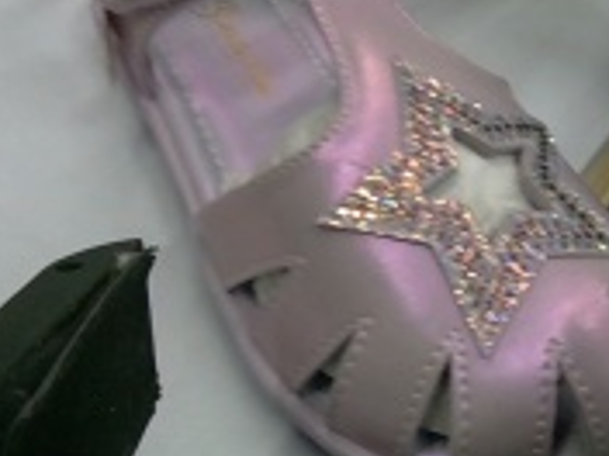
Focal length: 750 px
So which is further, the spot at pixel (53, 430) or the spot at pixel (74, 209)? Answer in a sentence. Of the pair the spot at pixel (53, 430) and the spot at pixel (74, 209), the one farther out is the spot at pixel (74, 209).
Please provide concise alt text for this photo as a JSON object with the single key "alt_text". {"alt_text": "A shiny pink shoe with cut-out straps and a glittery star on a pale surface, with a dark gripper tip at the lower left."}
Can you tell if the spot at pixel (264, 412) is closer to the camera than the spot at pixel (119, 205)? yes
More than 0.2 metres between the camera and the sandal @ (410, 205)? no
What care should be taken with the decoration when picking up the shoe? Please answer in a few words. Avoid scraping or pulling the glitter.
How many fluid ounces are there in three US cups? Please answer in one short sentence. Three US cups contain 24 US fluid ounces.
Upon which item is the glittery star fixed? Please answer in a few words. On the pink shoe.
How far is the spot at pixel (271, 136) from me, looking through this camera? A rough figure will do. Answer in a sentence. Looking through the camera, the spot at pixel (271, 136) is about 0.15 metres away.
